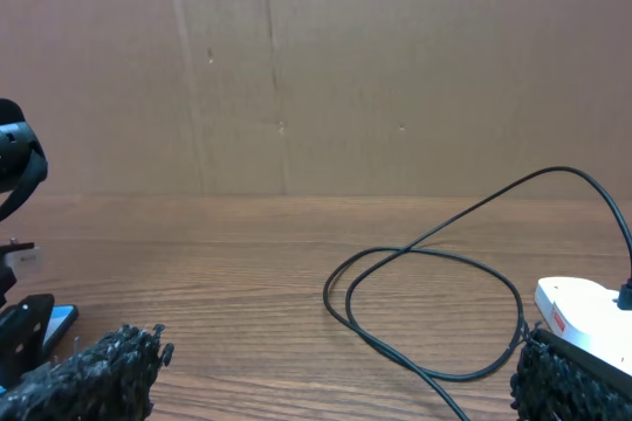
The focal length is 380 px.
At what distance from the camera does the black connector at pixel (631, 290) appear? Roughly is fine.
The distance from the camera to the black connector at pixel (631, 290) is 30 cm.
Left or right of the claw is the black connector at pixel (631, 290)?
With respect to the fingers, the black connector at pixel (631, 290) is located on the right.
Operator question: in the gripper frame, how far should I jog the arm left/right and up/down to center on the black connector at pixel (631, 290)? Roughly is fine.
To line the gripper up with the black connector at pixel (631, 290) in its own frame, it should move 23 cm to the right and 11 cm down.
